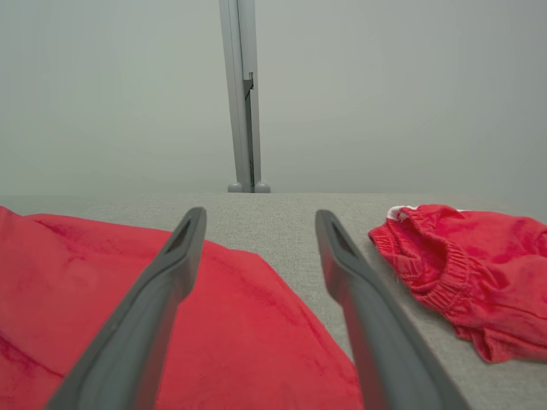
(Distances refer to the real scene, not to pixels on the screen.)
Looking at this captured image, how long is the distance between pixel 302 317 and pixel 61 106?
755 millimetres

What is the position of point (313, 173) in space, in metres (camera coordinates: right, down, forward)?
(0.095, -0.077, 0.681)

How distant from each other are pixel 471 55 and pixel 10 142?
110.0cm

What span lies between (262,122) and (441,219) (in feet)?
1.471

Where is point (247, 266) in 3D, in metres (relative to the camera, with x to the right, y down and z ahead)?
(-0.023, 0.052, 0.235)

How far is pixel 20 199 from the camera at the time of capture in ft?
1.416

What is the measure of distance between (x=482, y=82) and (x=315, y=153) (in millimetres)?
360

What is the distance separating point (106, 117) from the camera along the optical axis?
0.641 m

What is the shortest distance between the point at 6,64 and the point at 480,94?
3.438 ft

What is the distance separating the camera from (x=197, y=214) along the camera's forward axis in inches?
3.81

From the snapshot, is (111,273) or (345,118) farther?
(345,118)

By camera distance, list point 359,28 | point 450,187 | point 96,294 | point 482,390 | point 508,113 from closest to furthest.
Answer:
point 482,390, point 96,294, point 359,28, point 508,113, point 450,187

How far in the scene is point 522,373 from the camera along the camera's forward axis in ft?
0.582

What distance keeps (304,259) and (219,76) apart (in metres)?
0.477

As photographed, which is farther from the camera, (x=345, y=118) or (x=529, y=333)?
(x=345, y=118)

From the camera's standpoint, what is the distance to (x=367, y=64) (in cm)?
55.5

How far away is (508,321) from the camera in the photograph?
0.179 m

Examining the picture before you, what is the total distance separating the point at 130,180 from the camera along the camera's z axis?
2.363 feet

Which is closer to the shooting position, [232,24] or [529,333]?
[529,333]

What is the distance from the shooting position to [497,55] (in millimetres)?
529

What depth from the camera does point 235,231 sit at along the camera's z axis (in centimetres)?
31.4

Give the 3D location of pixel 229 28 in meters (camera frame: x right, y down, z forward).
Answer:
(-0.088, -0.353, 0.542)

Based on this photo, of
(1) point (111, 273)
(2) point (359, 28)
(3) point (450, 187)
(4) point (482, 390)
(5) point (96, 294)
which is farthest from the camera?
(3) point (450, 187)
